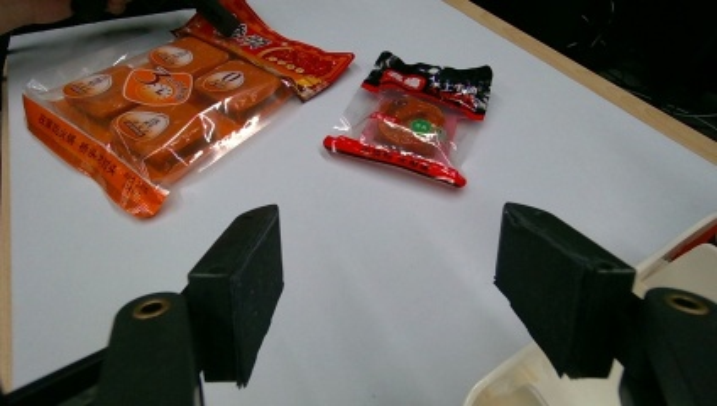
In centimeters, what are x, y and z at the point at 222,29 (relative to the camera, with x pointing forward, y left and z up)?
(38.5, 14.2, 18.5)

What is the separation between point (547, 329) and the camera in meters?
0.079

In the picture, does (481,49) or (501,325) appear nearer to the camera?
(501,325)

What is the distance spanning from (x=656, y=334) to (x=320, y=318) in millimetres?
174

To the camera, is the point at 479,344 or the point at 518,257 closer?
the point at 518,257

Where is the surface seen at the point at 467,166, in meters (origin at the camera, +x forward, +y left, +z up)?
(0.298, -0.090, 0.031)

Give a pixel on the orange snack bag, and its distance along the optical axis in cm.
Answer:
(161,102), 29.6 cm

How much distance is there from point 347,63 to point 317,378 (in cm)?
29.7

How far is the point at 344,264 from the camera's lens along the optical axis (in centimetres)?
23.5

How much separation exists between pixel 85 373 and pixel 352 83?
0.343m

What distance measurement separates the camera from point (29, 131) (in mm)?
296

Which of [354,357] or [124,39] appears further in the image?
[124,39]

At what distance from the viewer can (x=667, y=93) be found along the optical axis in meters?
1.512

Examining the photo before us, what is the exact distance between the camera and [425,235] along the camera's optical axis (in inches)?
9.92

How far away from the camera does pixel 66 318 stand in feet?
0.669

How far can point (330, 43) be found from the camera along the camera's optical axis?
416 mm

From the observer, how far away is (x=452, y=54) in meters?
0.415

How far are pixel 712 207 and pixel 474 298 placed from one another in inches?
8.68
